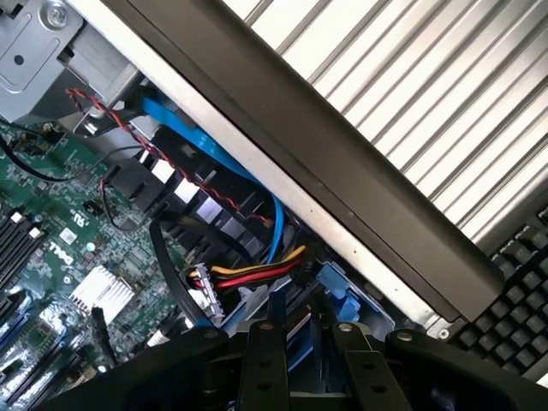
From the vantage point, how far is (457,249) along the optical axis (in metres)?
0.161

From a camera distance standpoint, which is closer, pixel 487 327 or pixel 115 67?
pixel 115 67

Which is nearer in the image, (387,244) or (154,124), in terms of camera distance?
(387,244)

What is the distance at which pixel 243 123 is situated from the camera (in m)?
0.152

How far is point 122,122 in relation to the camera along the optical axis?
0.517 ft

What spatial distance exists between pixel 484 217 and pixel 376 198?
0.245 metres

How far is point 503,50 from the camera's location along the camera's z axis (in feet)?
1.032

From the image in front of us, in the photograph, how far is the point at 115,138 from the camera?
315 millimetres

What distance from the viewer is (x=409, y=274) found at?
0.529 ft

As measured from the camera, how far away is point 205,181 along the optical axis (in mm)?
222

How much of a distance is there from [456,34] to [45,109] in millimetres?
353

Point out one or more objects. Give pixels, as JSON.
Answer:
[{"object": "blue data cable", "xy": [214, 145]}, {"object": "disk", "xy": [330, 288]}]

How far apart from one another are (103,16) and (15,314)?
31.4 centimetres

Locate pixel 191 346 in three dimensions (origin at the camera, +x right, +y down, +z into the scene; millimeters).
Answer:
(-23, 39, 95)

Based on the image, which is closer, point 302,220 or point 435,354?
point 435,354

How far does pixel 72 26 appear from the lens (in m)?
0.213

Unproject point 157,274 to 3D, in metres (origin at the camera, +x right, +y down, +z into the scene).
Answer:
(-0.111, 0.063, 0.322)

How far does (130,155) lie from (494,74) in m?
0.354
